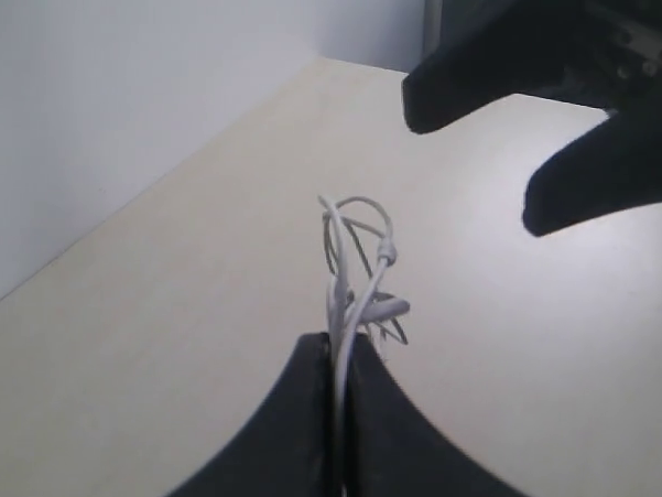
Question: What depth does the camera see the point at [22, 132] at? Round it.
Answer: 59 centimeters

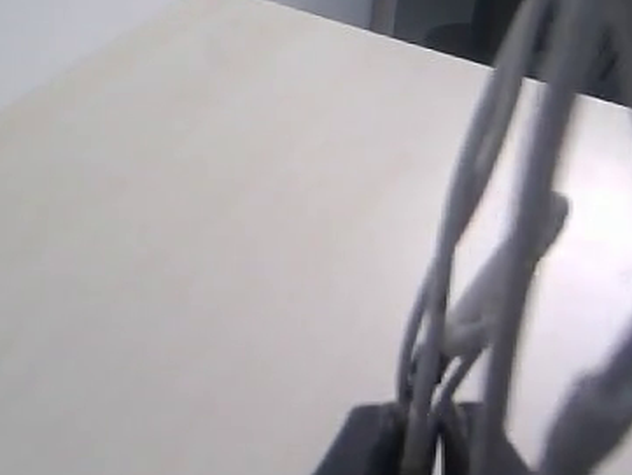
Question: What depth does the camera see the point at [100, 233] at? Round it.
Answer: 70 centimeters

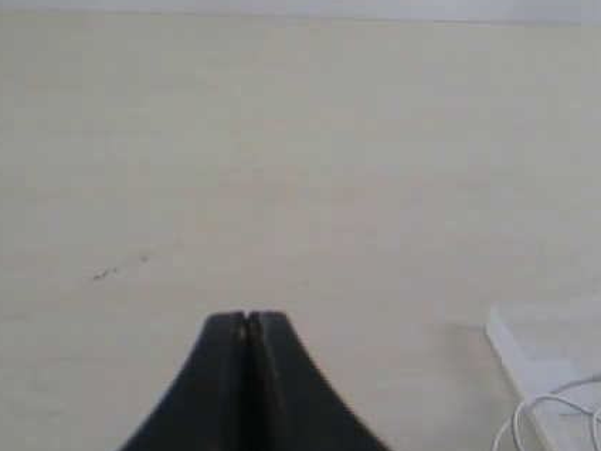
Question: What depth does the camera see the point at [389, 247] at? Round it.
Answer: 42 centimeters

